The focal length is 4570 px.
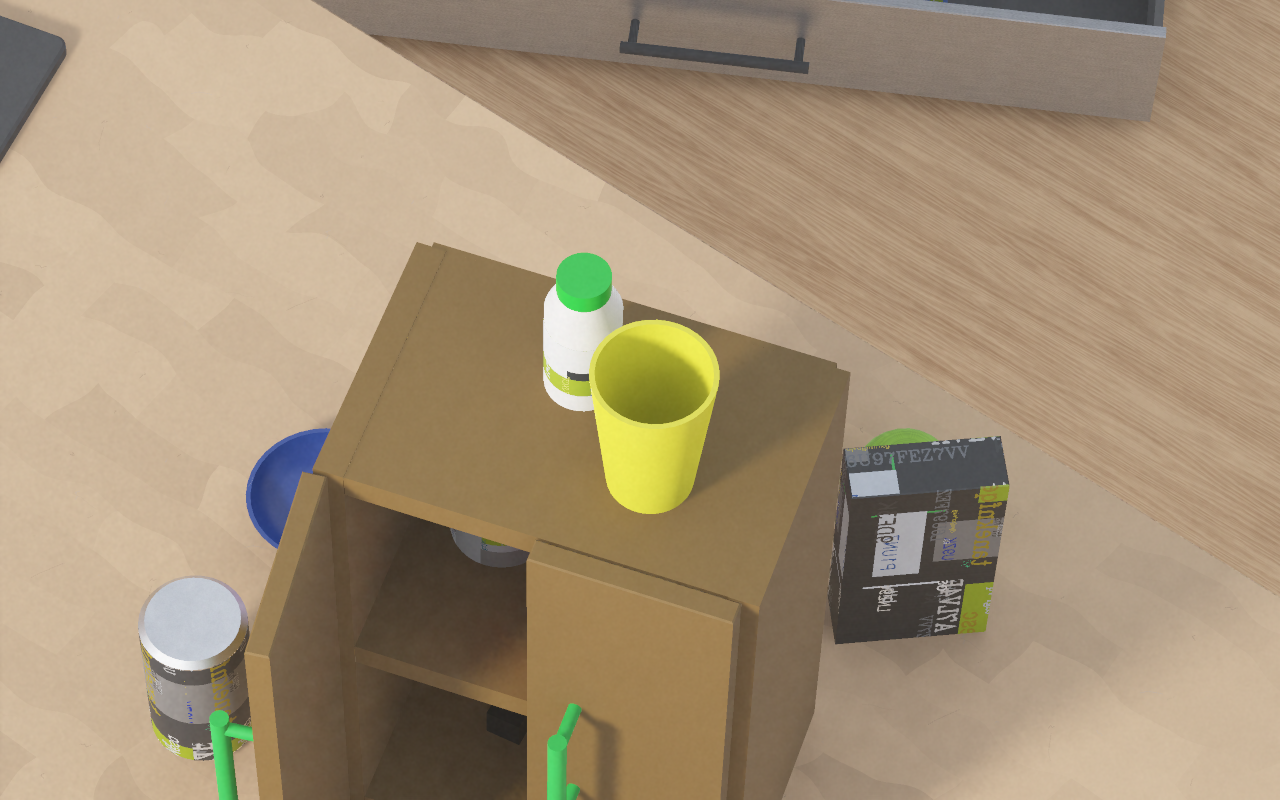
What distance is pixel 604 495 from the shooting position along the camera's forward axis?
2485mm

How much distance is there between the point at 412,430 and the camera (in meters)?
2.505

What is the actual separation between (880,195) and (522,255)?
1.070 metres

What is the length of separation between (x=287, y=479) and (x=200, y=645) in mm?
226

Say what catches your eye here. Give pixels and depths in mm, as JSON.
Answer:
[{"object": "box", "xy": [917, 539], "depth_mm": 2784}, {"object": "can", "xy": [194, 662], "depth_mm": 2728}]

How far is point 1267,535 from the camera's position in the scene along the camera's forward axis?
3.881 metres

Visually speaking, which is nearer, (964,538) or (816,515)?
(816,515)

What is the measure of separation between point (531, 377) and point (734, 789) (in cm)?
28.1

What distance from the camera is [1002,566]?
291.7 cm

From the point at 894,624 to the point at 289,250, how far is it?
491 mm

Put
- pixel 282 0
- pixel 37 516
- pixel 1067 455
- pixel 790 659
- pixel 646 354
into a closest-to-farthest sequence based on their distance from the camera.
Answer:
1. pixel 646 354
2. pixel 790 659
3. pixel 37 516
4. pixel 282 0
5. pixel 1067 455

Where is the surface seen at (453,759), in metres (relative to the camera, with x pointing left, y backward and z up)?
(0.115, -2.813, -0.221)

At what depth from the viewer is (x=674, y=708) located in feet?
8.336

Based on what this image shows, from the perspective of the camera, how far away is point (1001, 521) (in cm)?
277.7

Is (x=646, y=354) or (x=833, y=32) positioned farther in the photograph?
(x=833, y=32)

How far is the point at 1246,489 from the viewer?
3906mm

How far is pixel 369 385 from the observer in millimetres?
2520

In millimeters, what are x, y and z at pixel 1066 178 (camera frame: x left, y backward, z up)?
(-381, -4080, 198)
